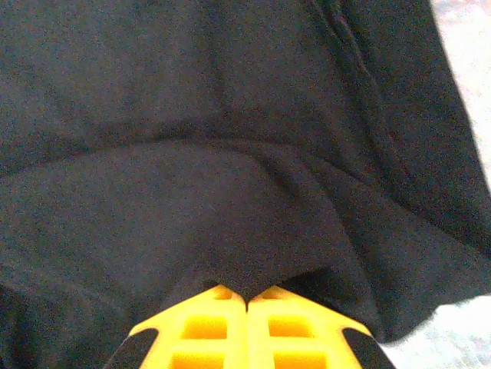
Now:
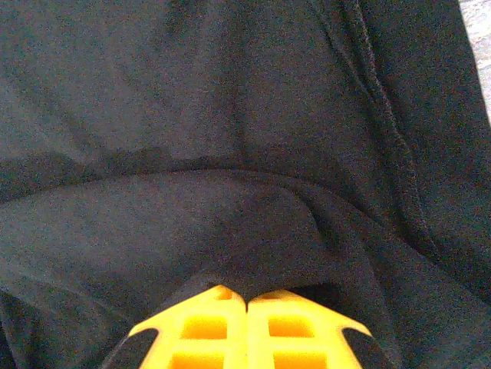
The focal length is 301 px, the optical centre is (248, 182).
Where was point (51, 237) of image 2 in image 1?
[36, 201]
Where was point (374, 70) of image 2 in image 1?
[340, 13]
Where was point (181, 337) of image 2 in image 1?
on the gripper
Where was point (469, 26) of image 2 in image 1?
out of view
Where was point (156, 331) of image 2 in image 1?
on the gripper
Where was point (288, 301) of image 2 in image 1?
on the gripper
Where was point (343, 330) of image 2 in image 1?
on the gripper
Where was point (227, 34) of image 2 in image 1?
out of view
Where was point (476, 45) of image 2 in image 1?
out of view
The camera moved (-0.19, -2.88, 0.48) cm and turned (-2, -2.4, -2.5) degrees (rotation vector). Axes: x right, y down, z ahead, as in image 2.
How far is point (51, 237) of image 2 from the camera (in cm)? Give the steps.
Same point in image 1: (36, 201)
Lens distortion: small
Corrected for the turn = (36, 201) rotated by (2, 2.4, 2.5) degrees = (54, 181)
Shift in y = 181 − 237 = -56 px
Pixels from centre = 181 − 182 = -1 px
Depth = (focal length × move down − pixels from centre × move ahead) ÷ shift = (301 × (-2.88) − (-1) × 0.48) ÷ (-56) = (-866.88 − (-0.48)) ÷ (-56) = -866.4 ÷ (-56) = 15.5 cm
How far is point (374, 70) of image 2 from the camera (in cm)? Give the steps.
Same point in image 1: (340, 13)
Lens distortion: small
Corrected for the turn = (340, 13) rotated by (2, 2.4, 2.5) degrees = (364, 1)
Shift in y = 1 − 70 = -69 px
Pixels from centre = 1 − 182 = -181 px
Depth = (focal length × move down − pixels from centre × move ahead) ÷ shift = (301 × (-2.88) − (-181) × 0.48) ÷ (-69) = (-866.88 − (-86.88)) ÷ (-69) = -780 ÷ (-69) = 11.3 cm
